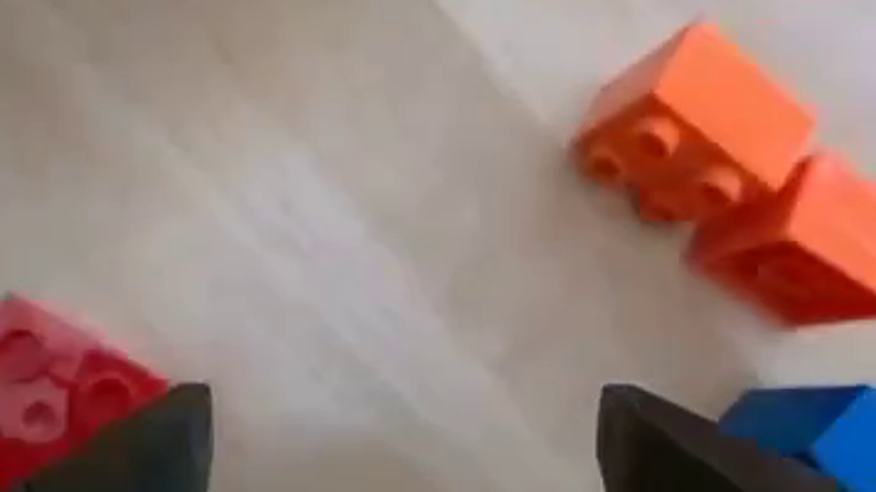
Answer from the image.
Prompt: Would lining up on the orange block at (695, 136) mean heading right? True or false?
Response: true

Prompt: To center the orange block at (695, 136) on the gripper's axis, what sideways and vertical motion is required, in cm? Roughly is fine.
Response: Shift 6 centimeters right and 3 centimeters up.

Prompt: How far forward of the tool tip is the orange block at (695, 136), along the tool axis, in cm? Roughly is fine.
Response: Looks like 5 centimeters.

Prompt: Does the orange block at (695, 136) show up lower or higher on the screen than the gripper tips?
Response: In the picture, the orange block at (695, 136) appears higher than the gripper tips.

